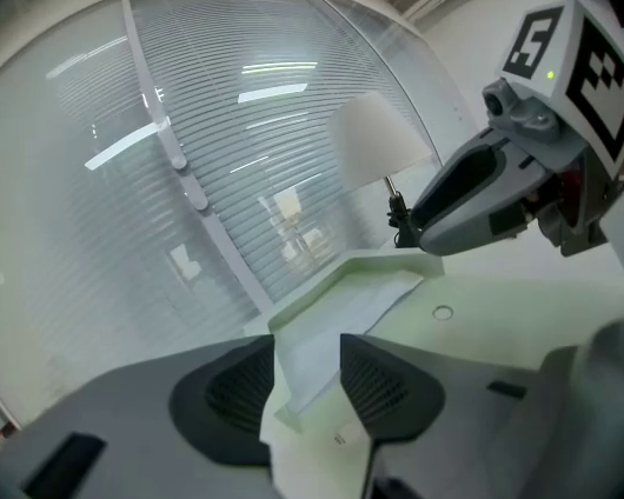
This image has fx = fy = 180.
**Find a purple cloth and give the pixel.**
Not found.

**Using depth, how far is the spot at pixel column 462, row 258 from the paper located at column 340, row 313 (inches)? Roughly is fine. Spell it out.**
Nine inches.

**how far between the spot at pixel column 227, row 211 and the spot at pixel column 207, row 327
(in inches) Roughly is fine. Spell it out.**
Ten inches.

